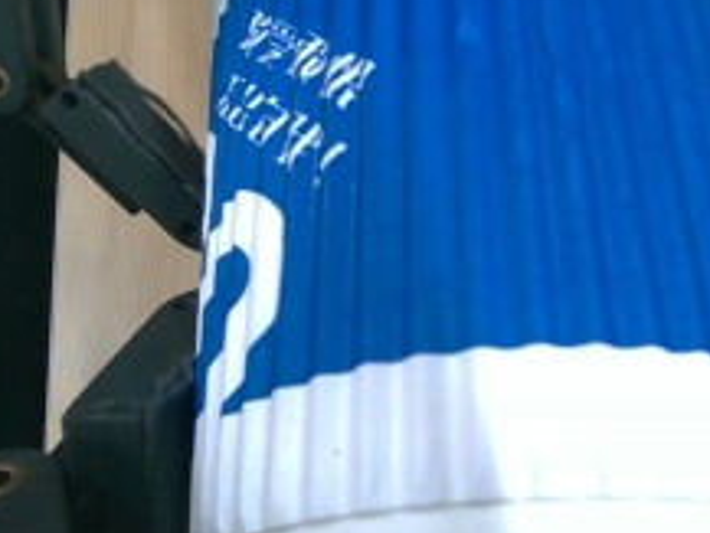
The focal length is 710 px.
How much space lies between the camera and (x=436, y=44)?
2.56 inches

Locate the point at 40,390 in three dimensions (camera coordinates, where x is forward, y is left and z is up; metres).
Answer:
(0.213, 0.090, -0.036)

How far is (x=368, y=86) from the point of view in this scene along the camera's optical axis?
0.067m

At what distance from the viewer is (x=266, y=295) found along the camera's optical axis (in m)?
0.067

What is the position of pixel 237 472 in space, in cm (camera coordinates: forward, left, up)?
(6.3, 1.0, -1.8)

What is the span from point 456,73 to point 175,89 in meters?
0.192

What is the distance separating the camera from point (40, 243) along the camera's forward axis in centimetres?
23.0

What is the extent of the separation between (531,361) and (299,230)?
0.025 m

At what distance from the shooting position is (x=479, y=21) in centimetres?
6.5

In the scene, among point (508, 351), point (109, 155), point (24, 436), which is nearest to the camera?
point (508, 351)

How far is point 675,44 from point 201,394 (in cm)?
5.7

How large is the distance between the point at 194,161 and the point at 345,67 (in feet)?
0.248

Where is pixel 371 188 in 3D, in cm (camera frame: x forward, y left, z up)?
(6.3, -0.2, 0.7)

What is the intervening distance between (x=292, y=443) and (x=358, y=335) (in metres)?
0.011

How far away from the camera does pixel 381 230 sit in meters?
0.061

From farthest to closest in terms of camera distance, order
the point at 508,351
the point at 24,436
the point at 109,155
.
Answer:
the point at 24,436
the point at 109,155
the point at 508,351

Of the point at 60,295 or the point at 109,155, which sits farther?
the point at 60,295

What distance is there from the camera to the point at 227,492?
0.063m

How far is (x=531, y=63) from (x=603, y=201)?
1.4cm

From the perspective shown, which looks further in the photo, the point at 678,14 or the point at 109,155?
the point at 109,155

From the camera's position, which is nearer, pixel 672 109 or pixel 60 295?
pixel 672 109

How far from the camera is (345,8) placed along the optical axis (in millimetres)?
71

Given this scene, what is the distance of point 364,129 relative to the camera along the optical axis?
0.065 meters
